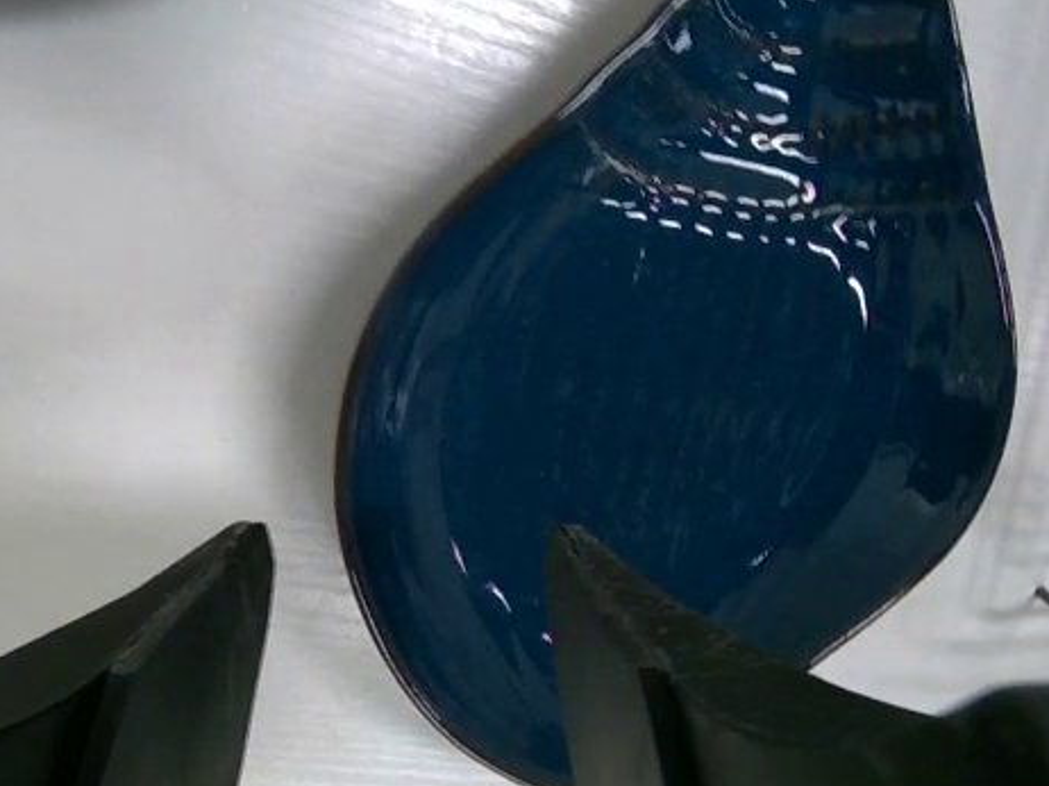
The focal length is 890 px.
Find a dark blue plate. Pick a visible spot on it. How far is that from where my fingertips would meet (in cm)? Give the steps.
Where the fingertips would meet: pixel (403, 539), depth ≈ 14.9 cm
Dark blue plate: pixel (700, 332), depth ≈ 20.1 cm
Forward = object depth - fingertip depth = 20.1 - 14.9 = 5.2 cm
Right of the fingertips ≈ 6.5 cm
Down from the fingertips ≈ -4.1 cm
Distance = sqrt(forward^2 + right^2 + down^2) = sqrt(5.2^2 + 6.5^2 + (-4.1)^2) = 9.3 cm
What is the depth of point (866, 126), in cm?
18.6
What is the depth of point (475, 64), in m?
0.19
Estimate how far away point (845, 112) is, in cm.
18.5
